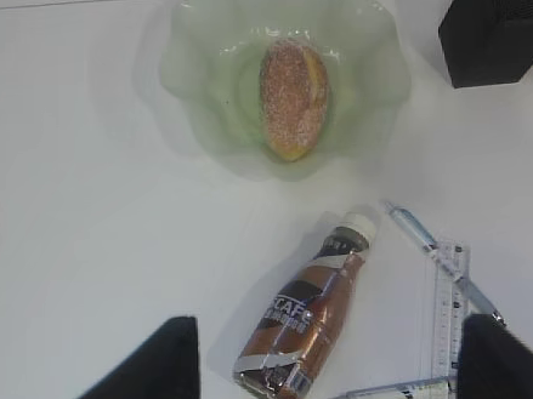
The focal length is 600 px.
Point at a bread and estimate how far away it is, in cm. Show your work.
Pixel: (294, 75)
Edges: (294, 40), (294, 160)
Apparent span = 160 - 40 = 120 px
Physical span ≈ 10.7 cm
Depth = focal length * physical span / apparent span = 600 * 10.7 / 120 = 53.5 cm
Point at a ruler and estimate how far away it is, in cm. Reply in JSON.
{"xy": [444, 317], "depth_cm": 51.4}
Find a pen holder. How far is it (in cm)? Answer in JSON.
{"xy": [509, 9], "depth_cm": 50.9}
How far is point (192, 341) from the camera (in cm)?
11.3
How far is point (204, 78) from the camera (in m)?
0.55
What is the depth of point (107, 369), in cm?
46.8
